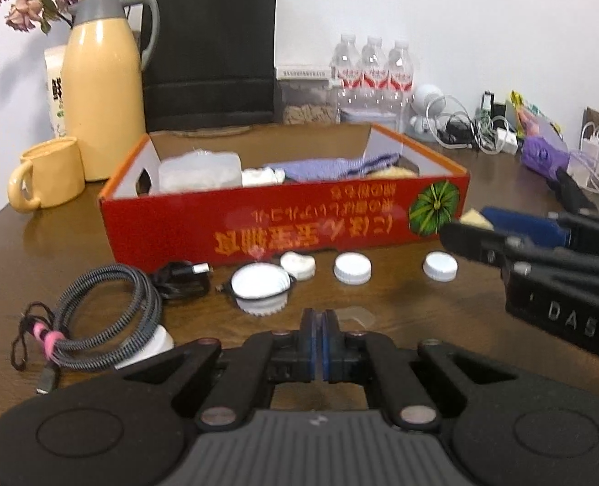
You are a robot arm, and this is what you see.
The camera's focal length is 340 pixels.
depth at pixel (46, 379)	15.6 centimeters.
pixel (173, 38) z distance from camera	50.7 centimeters.
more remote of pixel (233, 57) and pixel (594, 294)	Pixel (233, 57).
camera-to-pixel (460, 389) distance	6.4 centimeters.
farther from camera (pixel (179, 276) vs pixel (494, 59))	Pixel (494, 59).
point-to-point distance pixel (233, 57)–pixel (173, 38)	12.1 centimeters.
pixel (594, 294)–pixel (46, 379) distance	27.8 centimeters.
